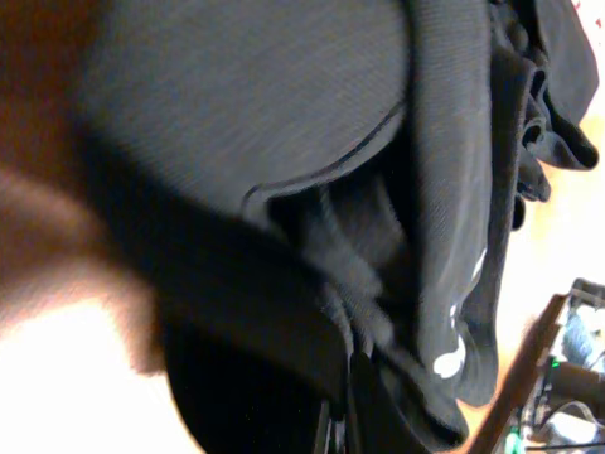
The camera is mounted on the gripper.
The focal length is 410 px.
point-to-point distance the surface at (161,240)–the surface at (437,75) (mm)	69
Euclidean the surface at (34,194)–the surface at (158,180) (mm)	30
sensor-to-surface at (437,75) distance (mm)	84
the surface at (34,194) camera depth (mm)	91
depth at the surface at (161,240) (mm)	93
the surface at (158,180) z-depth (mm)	84
